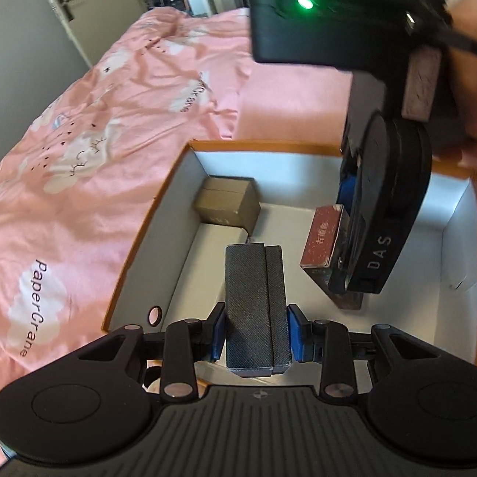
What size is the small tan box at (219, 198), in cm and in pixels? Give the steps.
Physical span: about 7.9 cm
Endpoints: (198, 192), (260, 210)
Span in the image = sqrt((260 - 198)^2 + (210 - 192)^2) = 65 px
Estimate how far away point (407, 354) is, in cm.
7.7
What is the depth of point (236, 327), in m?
0.132
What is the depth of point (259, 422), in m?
0.051
